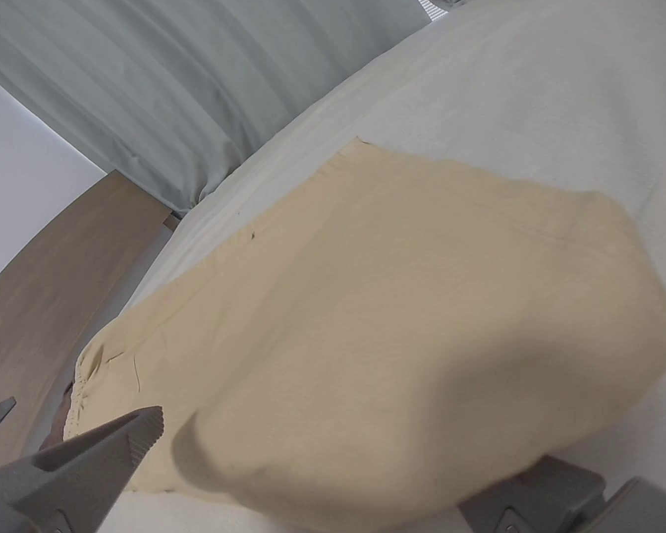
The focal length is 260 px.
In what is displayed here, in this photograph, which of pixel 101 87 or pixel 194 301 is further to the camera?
pixel 101 87

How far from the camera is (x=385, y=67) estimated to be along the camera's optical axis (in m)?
0.499

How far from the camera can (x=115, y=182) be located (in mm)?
953

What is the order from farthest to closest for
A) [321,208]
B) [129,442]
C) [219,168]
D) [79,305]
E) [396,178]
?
1. [219,168]
2. [79,305]
3. [321,208]
4. [396,178]
5. [129,442]

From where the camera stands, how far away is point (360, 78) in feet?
1.997

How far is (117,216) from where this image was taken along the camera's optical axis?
90.8 cm

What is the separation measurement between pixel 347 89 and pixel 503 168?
63.4cm

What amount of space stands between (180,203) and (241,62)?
750 millimetres

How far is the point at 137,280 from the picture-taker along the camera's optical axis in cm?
88.9

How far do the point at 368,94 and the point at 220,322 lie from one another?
433mm

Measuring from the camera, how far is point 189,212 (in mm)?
1181

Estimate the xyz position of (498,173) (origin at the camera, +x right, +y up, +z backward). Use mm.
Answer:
(82, 45, -116)

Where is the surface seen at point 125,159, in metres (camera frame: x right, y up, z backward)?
(-1.006, 0.561, -0.968)

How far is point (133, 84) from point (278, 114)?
66.1 centimetres

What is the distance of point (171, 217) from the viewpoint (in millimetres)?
1171

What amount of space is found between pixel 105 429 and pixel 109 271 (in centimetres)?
110.9

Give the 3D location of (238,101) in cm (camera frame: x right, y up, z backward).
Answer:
(-35.2, 67.0, -88.5)

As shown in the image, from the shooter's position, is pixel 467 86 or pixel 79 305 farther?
pixel 79 305

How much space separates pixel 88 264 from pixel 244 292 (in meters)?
1.053

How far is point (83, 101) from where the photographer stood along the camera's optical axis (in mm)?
720

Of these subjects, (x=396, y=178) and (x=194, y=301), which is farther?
(x=194, y=301)

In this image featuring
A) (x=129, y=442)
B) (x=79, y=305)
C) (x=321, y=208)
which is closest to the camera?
(x=129, y=442)

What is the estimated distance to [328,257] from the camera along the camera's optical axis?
5.21 inches
